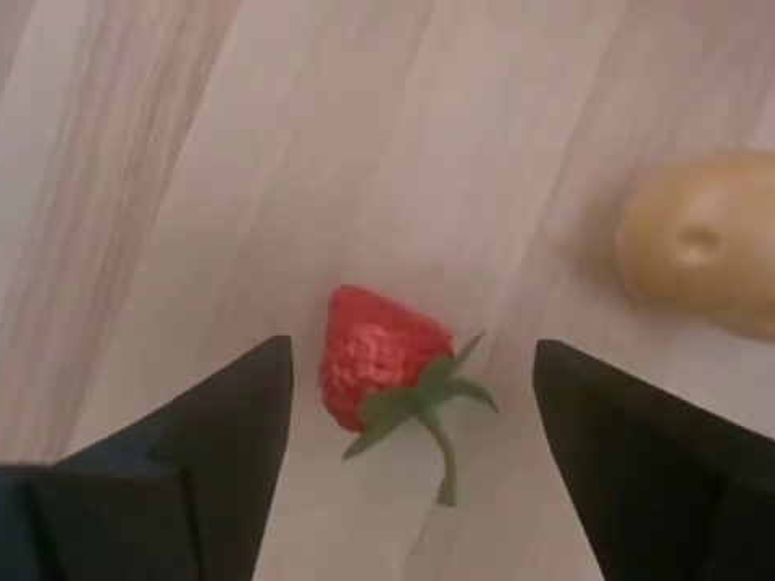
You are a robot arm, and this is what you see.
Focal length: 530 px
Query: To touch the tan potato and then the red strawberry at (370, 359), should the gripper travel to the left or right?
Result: Left
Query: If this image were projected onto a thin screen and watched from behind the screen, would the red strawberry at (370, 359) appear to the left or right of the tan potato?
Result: Right
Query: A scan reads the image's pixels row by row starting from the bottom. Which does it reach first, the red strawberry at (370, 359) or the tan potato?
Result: The red strawberry
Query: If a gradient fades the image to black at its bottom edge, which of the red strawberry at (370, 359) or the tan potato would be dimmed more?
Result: The red strawberry
